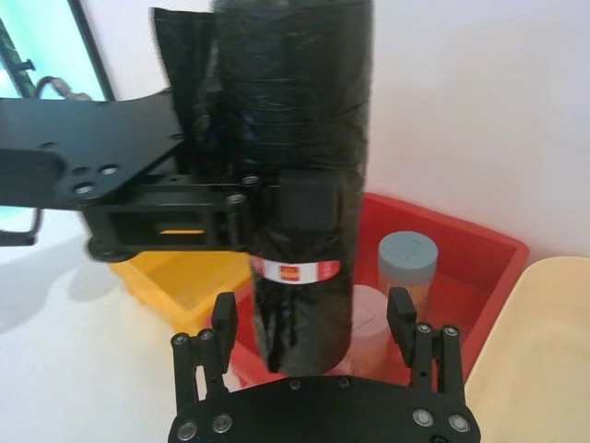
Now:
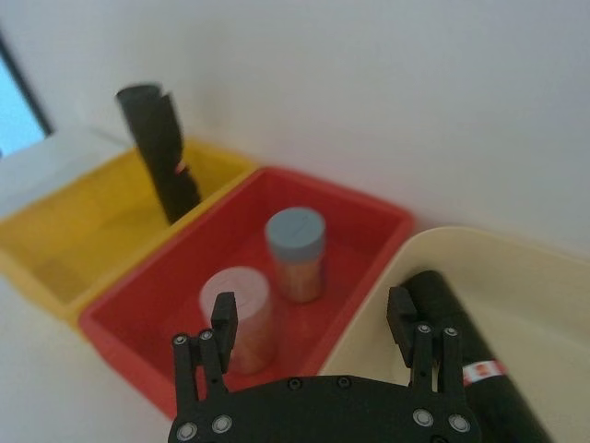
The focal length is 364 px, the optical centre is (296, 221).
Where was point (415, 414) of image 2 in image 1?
on the gripper
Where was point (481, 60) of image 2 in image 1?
out of view
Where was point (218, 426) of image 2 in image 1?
on the gripper
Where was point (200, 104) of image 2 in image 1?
hidden
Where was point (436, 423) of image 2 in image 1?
on the gripper
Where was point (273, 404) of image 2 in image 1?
on the gripper
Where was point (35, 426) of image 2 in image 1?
[170, 400]
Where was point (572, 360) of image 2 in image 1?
out of view
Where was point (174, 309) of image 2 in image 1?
hidden
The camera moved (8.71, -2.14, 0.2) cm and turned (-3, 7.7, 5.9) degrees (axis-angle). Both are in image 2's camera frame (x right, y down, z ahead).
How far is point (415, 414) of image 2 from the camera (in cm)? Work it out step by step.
Same point in image 1: it moves with the camera, so can't triangulate
Depth by eye: about 10.4 cm
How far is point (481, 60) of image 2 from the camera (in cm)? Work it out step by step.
Same point in image 1: out of view, so can't triangulate
Depth by eye: about 24.6 cm
